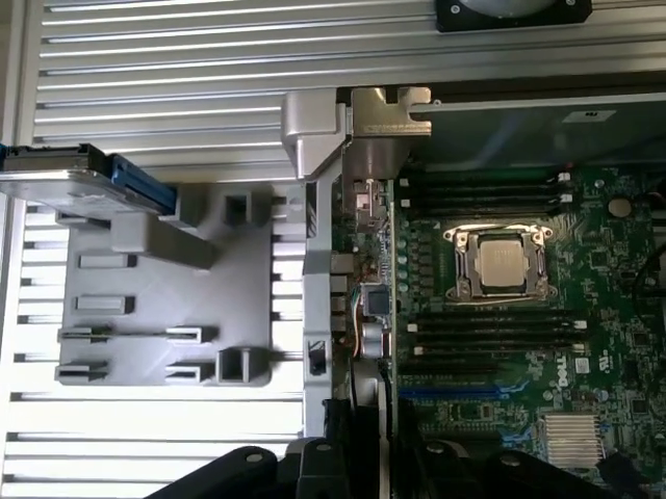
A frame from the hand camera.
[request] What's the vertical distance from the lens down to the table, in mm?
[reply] 412 millimeters
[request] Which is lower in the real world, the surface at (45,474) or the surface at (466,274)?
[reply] the surface at (45,474)
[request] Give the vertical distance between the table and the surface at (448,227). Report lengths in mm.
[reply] 20 millimeters
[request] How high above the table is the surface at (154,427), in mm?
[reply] 0 millimeters
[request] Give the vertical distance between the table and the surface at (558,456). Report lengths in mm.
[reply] 18 millimeters
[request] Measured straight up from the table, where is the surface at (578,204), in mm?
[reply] 19 millimeters
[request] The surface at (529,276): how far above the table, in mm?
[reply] 24 millimeters
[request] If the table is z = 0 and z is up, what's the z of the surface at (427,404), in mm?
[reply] 17 millimeters
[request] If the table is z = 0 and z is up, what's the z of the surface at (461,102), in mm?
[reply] 169 millimeters
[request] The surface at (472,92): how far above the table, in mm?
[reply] 170 millimeters
